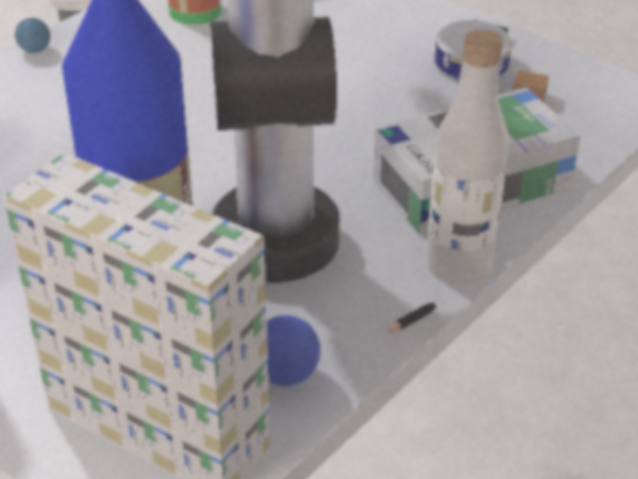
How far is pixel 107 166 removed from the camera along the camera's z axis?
0.886 metres

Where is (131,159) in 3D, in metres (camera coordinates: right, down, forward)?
(-0.139, -0.059, 0.880)

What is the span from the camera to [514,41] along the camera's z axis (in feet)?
4.477

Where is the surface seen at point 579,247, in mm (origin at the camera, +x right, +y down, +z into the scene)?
(507, 15, 2274)

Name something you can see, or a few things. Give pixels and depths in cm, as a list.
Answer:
- ball [32, 35]: 130.6 cm

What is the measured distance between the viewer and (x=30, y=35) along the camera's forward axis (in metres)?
1.306

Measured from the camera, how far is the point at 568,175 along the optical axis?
1.133 m

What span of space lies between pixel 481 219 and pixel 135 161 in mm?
299

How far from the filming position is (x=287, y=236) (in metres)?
1.032

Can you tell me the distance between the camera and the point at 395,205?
1.120 m

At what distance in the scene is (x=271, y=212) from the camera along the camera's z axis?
1.013 meters

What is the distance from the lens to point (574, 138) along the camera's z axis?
110.4cm

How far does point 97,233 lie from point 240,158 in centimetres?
25.9

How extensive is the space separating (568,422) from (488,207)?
3.395 feet
